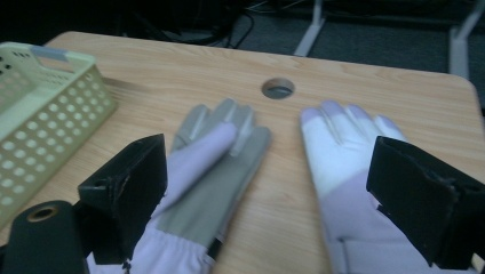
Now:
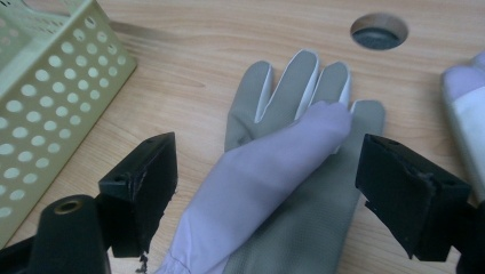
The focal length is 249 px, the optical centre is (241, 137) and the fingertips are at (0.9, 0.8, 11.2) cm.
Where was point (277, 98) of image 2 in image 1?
[207, 125]
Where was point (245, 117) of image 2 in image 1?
[185, 136]
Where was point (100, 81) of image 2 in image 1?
[89, 115]
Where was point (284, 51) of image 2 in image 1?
[218, 99]
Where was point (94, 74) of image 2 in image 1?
[86, 110]
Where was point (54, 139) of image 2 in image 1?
[52, 152]
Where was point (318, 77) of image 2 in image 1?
[234, 113]
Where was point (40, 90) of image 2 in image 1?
[50, 117]
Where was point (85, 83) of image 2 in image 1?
[79, 116]
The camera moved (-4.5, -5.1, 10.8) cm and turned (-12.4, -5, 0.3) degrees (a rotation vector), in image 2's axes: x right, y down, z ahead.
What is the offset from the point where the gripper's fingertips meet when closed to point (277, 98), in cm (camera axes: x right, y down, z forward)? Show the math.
Same point in image 1: (207, 125)
Lens distortion: small
With the camera's turn undone = (207, 125) rotated by (12.4, 5, -0.3) degrees = (228, 70)
Disparity in x = 228 − 277 = -49 px
Pixels from centre = 228 − 241 = -13 px
Depth = (focal length × move right − pixels from centre × move ahead) ÷ disparity = (249 × (-4.5) − (-13) × 10.8) ÷ (-49) = (-1120.5 − (-140.4)) ÷ (-49) = -980.1 ÷ (-49) = 20.0 cm
Right of the camera = (x − centre x) × depth ÷ focal length = (277 − 241) × 20.0 ÷ 249 = 2.9 cm
Down from the camera = (y − centre y) × depth ÷ focal length = (98 − 137) × 20.0 ÷ 249 = -3.1 cm
From the fingertips = (right, down, depth) − fingertips = (2.9, -3.1, 20.0) − (0.9, 0.8, 11.2) = (2.0, -3.9, 8.8) cm
If I closed now, would that point be between the fingertips? no
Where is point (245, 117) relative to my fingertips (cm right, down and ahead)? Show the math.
Same point in image 1: (185, 136)
Lens distortion: small
With the camera's turn undone = (185, 136) rotated by (12.4, 5, -0.3) degrees = (206, 82)
Disparity in x = 206 − 245 = -39 px
Pixels from centre = 206 − 241 = -35 px
Depth = (focal length × move right − pixels from centre × move ahead) ÷ disparity = (249 × (-4.5) − (-35) × 10.8) ÷ (-39) = (-1120.5 − (-378)) ÷ (-39) = -742.5 ÷ (-39) = 19.0 cm
Right of the camera = (x − centre x) × depth ÷ focal length = (245 − 241) × 19.0 ÷ 249 = 0.3 cm
Down from the camera = (y − centre y) × depth ÷ focal length = (117 − 137) × 19.0 ÷ 249 = -1.5 cm
From the fingertips = (right, down, depth) − fingertips = (0.3, -1.5, 19.0) − (0.9, 0.8, 11.2) = (-0.6, -2.3, 7.8) cm
If I closed now, would that point be between the fingertips? no
